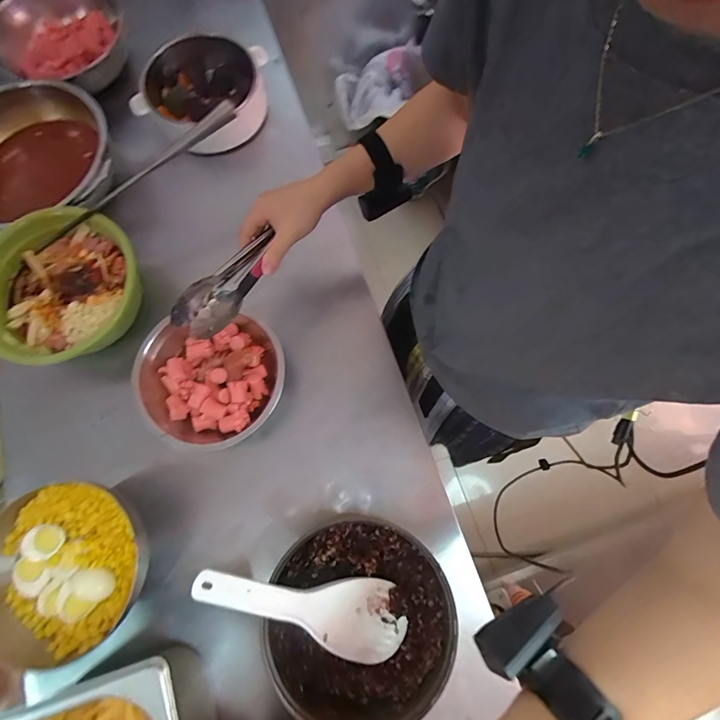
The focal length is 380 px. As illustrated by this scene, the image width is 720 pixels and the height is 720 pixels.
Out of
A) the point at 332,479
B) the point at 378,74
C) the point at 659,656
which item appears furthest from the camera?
the point at 378,74

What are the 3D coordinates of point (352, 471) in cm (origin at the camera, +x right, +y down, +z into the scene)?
(-1.0, 16.0, 53.9)

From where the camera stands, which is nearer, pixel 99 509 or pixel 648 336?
pixel 648 336

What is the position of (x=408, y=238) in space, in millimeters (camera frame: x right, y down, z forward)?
(87, -218, 674)

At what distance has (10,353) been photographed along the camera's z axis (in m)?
0.500

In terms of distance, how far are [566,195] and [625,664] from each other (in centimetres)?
31.7

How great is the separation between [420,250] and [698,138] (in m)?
0.541

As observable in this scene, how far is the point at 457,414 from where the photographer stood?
58.3 centimetres

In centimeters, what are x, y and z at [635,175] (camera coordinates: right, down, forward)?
(12.8, -8.6, 17.5)

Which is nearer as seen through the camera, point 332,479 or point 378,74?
point 332,479

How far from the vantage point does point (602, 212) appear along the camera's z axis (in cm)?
19.7

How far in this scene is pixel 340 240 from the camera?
0.650 m

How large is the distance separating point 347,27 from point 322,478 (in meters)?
1.196

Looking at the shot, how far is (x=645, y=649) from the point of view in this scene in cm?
26.3

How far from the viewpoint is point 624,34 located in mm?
154

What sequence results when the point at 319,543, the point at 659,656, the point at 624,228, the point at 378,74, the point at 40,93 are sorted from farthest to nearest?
1. the point at 378,74
2. the point at 40,93
3. the point at 319,543
4. the point at 659,656
5. the point at 624,228

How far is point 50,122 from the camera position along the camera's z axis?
68.7 cm

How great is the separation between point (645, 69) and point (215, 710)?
698 millimetres

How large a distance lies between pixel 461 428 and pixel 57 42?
99.9 centimetres

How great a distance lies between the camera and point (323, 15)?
0.965 metres

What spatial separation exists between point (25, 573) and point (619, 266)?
2.241ft

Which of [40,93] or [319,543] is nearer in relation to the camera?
[319,543]

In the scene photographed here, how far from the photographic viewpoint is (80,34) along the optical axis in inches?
27.51
